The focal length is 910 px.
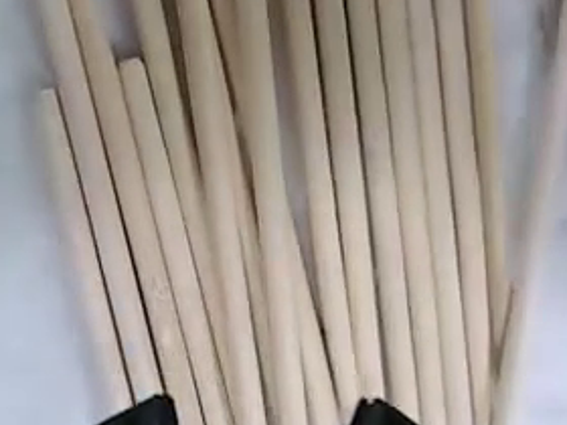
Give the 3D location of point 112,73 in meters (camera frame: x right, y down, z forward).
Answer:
(-0.034, -0.027, 0.179)

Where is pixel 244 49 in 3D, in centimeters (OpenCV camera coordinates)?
(-0.8, -3.2, 18.5)

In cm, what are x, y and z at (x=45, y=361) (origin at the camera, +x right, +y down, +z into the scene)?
(-4.8, 3.0, 18.1)

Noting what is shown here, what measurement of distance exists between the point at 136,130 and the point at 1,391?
59 mm

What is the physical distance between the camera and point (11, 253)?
17.8cm

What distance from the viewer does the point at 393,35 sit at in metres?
0.195

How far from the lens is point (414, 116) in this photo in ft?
0.650

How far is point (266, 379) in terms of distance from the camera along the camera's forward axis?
0.643 feet

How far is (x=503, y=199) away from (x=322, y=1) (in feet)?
0.198

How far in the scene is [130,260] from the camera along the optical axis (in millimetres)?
186

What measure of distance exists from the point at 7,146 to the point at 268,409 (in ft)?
0.258

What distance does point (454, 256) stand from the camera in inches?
8.03

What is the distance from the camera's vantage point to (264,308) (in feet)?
0.634

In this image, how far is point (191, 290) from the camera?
0.613ft

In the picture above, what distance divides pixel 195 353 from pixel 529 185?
3.34 inches

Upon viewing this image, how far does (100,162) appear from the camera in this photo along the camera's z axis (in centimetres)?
18.0

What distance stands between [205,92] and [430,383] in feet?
0.269

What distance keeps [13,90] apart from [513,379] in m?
0.127
